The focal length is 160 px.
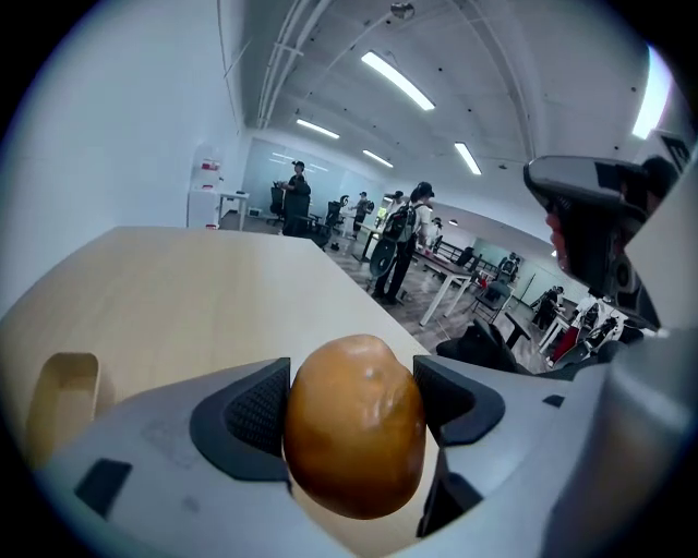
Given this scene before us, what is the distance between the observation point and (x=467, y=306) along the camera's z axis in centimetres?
270.8

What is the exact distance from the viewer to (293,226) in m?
1.849

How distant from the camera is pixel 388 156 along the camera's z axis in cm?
475.8

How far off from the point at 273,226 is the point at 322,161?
244.6cm

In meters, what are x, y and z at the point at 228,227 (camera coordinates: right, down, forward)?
(-2.400, -1.036, 2.745)

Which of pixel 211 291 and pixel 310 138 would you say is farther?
pixel 310 138

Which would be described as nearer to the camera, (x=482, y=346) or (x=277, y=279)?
(x=277, y=279)

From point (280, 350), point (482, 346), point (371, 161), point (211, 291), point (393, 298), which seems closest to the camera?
point (280, 350)

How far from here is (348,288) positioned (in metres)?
0.500

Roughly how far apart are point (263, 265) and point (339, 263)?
2.340m

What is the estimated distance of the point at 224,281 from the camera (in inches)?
13.31

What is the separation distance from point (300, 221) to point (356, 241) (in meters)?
3.018

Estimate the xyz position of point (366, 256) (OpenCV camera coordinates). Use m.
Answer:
(0.378, -0.505, 3.599)

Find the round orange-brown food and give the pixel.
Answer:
[356, 424]

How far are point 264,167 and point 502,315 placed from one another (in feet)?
22.893

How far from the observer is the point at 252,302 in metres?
0.315

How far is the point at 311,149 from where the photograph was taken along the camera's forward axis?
153.88 inches

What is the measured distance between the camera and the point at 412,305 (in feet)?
7.023
